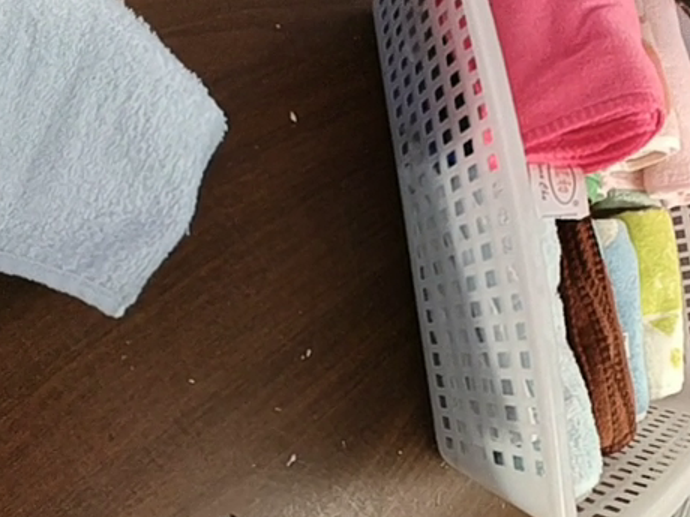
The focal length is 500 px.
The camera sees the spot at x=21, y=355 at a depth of 0.157 m.
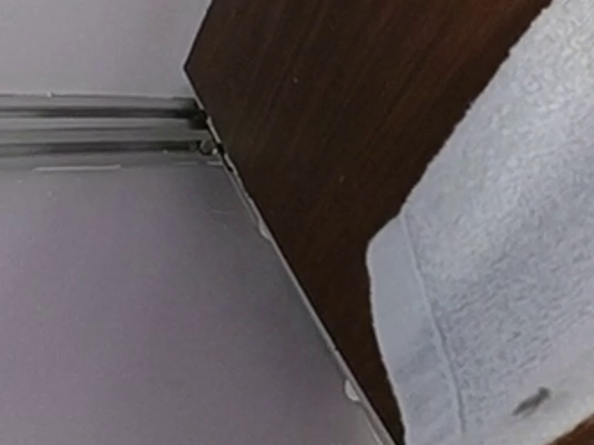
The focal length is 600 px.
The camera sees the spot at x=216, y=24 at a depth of 0.313 m.
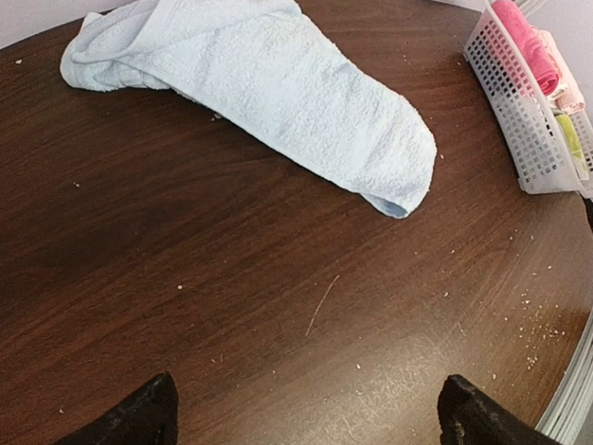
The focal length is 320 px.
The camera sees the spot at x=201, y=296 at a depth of 0.212 m.
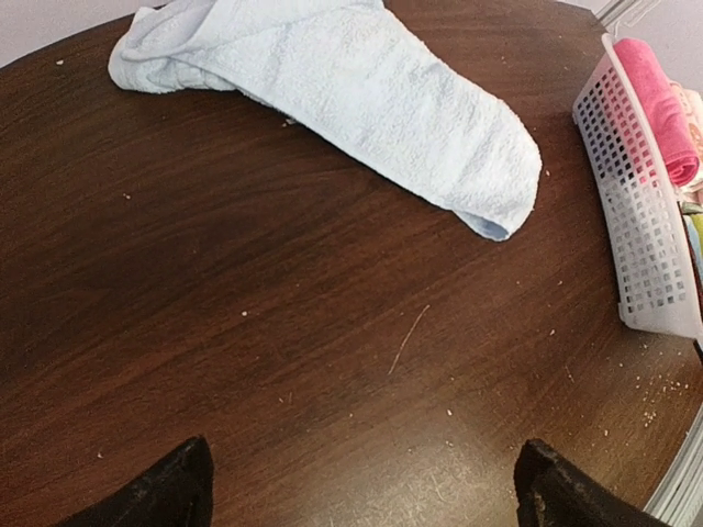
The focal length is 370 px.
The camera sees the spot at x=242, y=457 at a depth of 0.194 m.
